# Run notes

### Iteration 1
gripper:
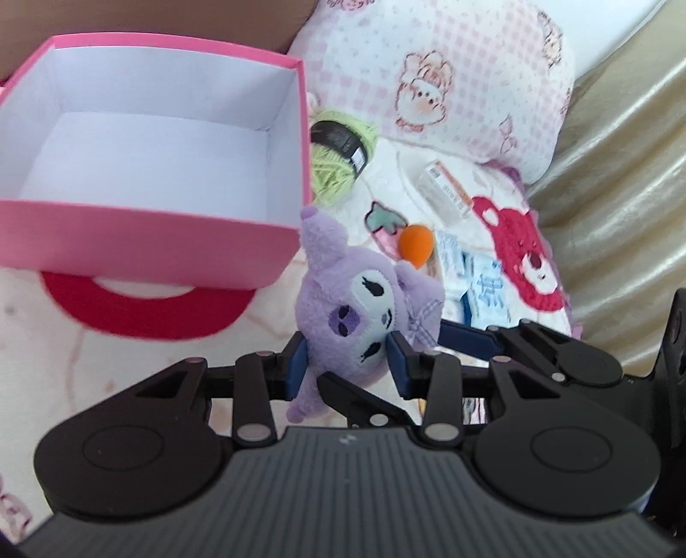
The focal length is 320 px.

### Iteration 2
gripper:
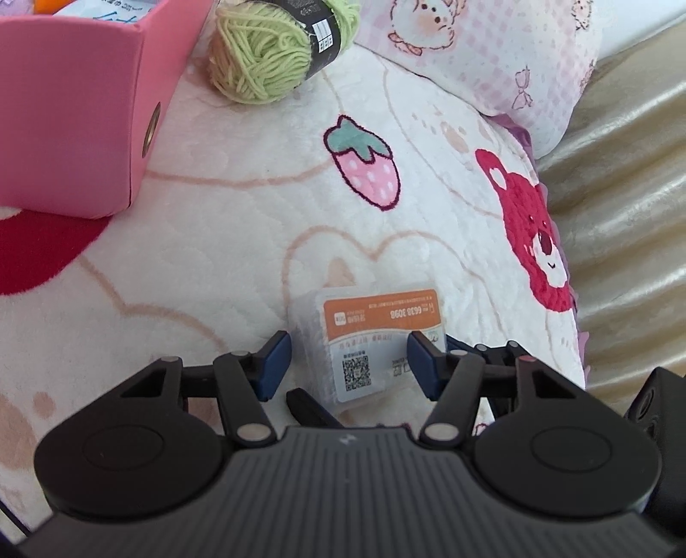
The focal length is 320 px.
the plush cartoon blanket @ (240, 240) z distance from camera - 15.9 cm.
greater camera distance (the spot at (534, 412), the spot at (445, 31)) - The spot at (445, 31).
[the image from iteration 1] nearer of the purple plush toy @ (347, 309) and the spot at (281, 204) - The purple plush toy @ (347, 309).
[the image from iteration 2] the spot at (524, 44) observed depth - 34.1 cm.
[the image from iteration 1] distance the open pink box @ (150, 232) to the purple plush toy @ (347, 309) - 12.5 cm.
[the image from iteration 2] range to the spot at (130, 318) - 11.6 cm.
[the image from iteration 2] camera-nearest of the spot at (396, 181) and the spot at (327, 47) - The spot at (327, 47).
